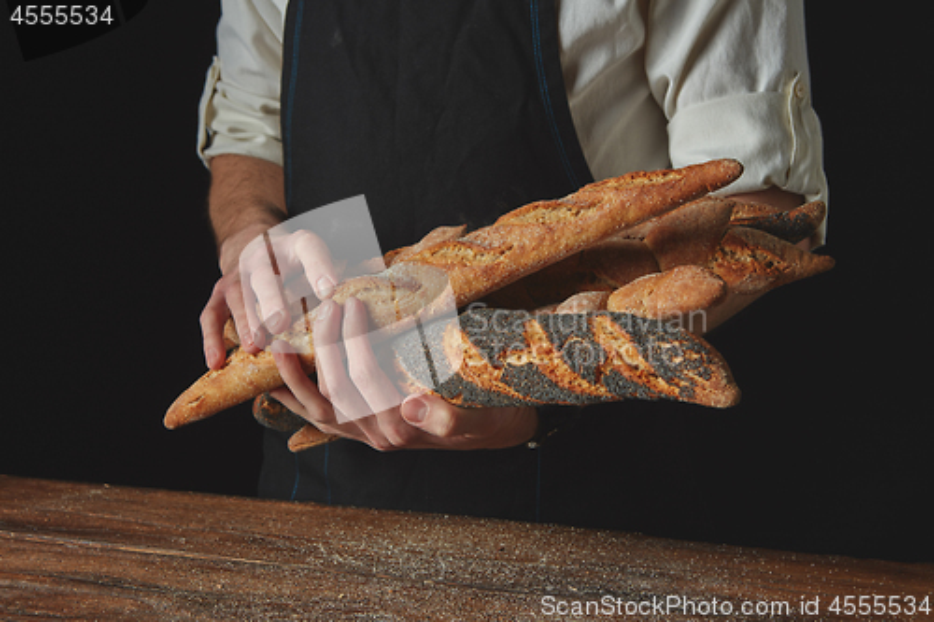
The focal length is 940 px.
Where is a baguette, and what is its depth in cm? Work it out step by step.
Position in the image: (467, 268)
Edges: (165, 419), (731, 161)
Size in pixels = sqrt((731 - 165)^2 + (419 - 161)^2) = 622 px
Real size: about 45.1 cm
Distance = focal length * real size / size in pixels = 940 * 45.1 / 622 = 68.2 cm
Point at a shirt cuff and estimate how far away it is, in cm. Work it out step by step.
Position in the image: (757, 141)
Edges: (671, 118), (822, 157)
Size in pixels = sqrt((822 - 671)^2 + (157 - 118)^2) = 156 px
Real size: about 14.1 cm
Distance = focal length * real size / size in pixels = 940 * 14.1 / 156 = 85.0 cm
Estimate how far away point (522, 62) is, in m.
0.91
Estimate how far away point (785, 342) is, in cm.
124.4
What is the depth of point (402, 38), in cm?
96.3
